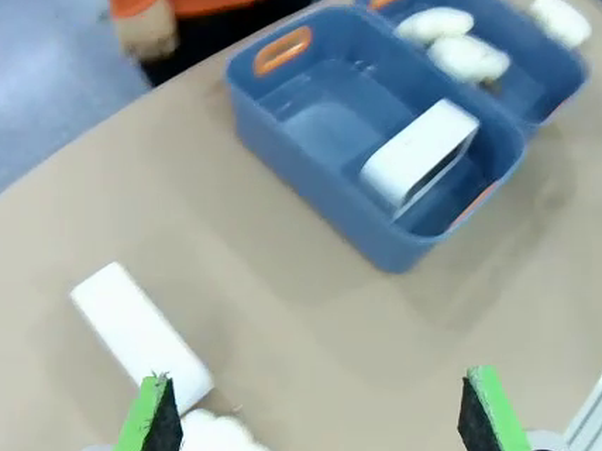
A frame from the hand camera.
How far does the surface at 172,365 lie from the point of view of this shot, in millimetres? Approximately 381 mm.
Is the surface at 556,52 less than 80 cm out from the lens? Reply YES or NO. YES
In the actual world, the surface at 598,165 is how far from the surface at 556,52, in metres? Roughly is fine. Close to 0.16 m.
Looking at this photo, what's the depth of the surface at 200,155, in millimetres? Maybe 553 mm.
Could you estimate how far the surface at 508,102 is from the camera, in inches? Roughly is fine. Looks like 25 in.
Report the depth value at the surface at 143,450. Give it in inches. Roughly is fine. Maybe 4 in.
